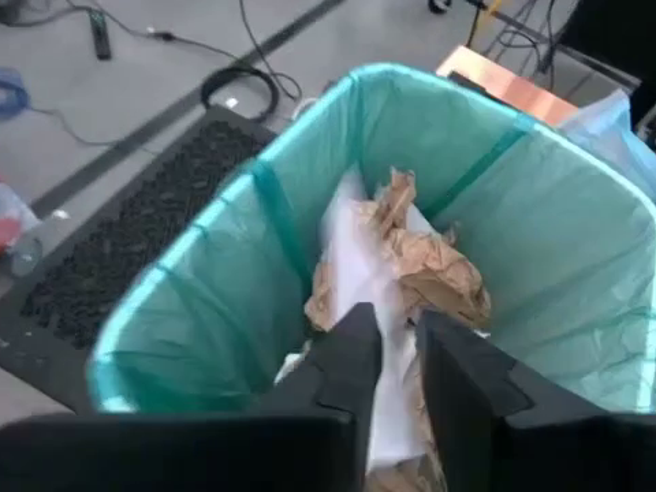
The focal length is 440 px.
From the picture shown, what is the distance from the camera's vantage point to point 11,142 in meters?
1.469

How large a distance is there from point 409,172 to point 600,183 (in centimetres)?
10.9

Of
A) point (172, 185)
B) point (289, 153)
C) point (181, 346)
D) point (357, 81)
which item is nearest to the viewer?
point (181, 346)

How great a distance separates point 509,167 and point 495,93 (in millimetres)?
524

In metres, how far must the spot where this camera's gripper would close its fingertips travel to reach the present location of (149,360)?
0.096

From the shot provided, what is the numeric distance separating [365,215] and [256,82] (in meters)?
1.730

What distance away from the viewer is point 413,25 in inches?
88.06

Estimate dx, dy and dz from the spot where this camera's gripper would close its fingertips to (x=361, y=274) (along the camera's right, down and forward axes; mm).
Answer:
(0, -5, 133)

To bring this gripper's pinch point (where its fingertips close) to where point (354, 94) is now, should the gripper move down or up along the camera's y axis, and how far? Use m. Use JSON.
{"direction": "up", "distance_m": 0.099}

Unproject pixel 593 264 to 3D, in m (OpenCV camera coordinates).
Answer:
(0.142, 0.010, 0.225)

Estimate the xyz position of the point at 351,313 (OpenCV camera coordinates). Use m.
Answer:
(0.006, 0.015, 0.099)

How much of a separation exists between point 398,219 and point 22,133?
5.352ft

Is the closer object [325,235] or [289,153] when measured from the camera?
[289,153]

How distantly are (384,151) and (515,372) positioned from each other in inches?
8.48

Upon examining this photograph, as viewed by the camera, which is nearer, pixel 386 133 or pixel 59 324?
pixel 386 133

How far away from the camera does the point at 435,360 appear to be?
0.088 metres

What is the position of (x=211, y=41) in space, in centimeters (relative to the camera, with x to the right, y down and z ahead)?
(-48.2, -85.0, 188.6)

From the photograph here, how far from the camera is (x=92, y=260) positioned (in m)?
0.730

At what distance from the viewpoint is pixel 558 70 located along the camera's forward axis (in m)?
1.829

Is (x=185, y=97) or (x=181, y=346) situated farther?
(x=185, y=97)

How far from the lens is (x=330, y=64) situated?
6.477 ft

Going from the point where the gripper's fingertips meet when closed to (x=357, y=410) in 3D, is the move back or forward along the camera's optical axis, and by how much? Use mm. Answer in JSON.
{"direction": "back", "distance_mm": 49}

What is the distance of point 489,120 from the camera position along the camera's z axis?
237 mm

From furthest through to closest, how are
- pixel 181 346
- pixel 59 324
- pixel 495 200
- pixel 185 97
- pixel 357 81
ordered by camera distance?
pixel 185 97 > pixel 59 324 > pixel 495 200 > pixel 357 81 > pixel 181 346

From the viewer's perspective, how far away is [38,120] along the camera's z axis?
5.010 ft

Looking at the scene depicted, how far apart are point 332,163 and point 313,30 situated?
209.4cm

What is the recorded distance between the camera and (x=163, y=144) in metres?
1.544
